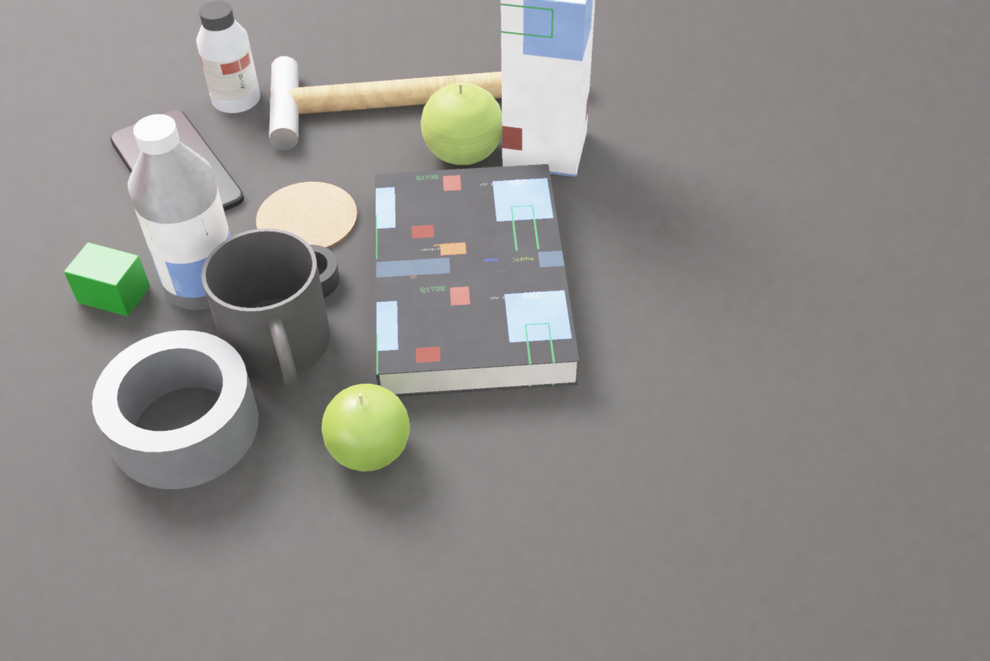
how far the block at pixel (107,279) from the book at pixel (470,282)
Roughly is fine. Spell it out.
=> twenty-nine centimetres
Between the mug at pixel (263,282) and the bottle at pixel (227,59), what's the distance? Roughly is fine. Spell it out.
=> twenty-six centimetres
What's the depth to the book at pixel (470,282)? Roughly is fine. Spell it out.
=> eighty-nine centimetres
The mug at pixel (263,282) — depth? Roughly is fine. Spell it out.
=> ninety centimetres
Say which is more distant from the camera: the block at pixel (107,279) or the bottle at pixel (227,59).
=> the bottle
